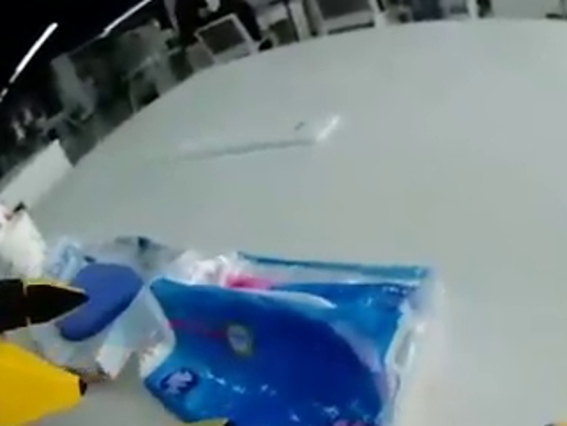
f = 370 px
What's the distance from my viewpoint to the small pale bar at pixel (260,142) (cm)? 39.9 cm
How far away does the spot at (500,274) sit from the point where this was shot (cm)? 15.7 cm
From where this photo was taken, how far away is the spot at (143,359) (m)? 0.183 m
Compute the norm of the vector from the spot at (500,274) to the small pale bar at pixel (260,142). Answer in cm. 29.4 cm
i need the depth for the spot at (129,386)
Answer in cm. 19.5 cm
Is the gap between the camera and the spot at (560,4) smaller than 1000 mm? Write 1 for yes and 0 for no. 0
